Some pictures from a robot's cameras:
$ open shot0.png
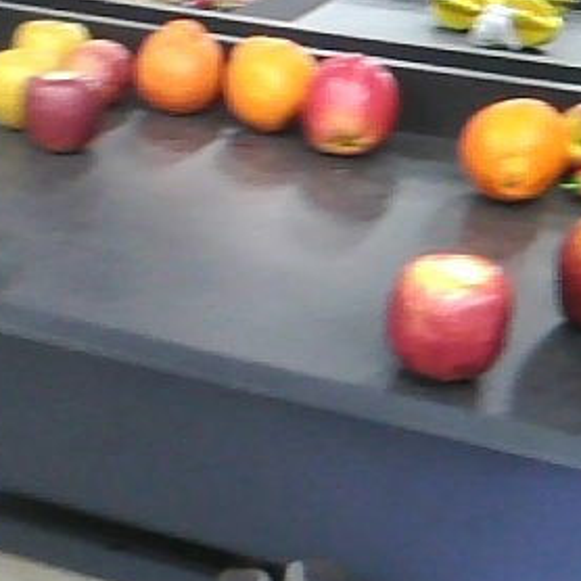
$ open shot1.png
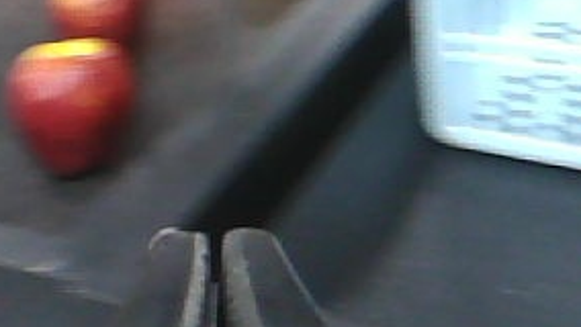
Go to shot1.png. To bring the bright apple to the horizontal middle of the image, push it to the right.
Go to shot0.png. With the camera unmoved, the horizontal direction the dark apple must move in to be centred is left.
